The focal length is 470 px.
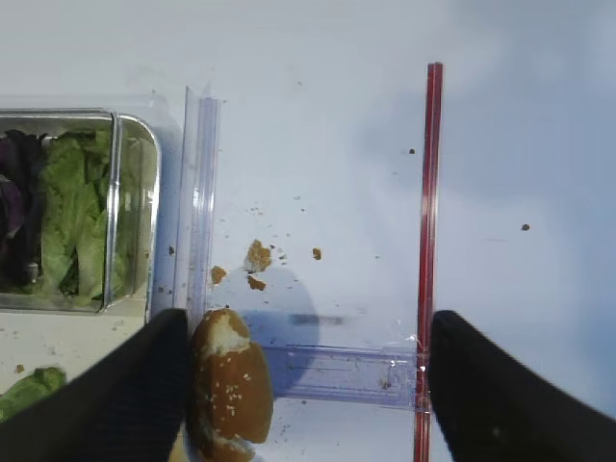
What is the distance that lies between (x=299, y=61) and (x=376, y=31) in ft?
0.200

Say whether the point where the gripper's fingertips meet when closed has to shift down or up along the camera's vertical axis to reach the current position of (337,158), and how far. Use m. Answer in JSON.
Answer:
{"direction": "up", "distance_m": 0.076}

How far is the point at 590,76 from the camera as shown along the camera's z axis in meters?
0.337

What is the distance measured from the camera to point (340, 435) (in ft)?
1.096

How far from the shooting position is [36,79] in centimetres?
36.7

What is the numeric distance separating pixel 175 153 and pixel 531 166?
260 mm

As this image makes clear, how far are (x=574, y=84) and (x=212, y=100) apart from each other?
263 mm

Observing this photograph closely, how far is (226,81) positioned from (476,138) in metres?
0.190

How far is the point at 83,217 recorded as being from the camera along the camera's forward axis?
330 mm

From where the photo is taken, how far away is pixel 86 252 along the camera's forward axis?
0.331 m

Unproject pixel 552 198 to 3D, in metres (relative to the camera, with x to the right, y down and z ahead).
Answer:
(0.171, -0.012, 0.334)

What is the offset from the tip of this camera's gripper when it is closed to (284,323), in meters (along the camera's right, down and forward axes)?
(-0.019, 0.045, 0.223)

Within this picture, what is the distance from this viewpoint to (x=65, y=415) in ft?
0.239

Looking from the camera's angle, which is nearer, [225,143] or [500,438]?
[500,438]

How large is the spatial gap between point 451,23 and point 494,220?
14.7 cm

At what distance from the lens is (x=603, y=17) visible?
339 mm

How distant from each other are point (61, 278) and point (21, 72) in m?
0.166

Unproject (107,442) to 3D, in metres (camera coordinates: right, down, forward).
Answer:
(-0.032, 0.036, 0.075)

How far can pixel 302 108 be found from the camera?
351 millimetres

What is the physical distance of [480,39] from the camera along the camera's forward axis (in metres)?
0.344

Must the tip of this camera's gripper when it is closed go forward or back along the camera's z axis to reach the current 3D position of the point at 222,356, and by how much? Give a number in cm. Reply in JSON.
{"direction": "forward", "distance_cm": 14.7}

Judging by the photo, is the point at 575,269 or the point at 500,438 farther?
the point at 575,269

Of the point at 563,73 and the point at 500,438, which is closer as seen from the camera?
the point at 500,438

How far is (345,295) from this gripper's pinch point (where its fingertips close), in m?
0.224

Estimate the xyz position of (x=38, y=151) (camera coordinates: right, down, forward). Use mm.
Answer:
(-199, -47, 346)
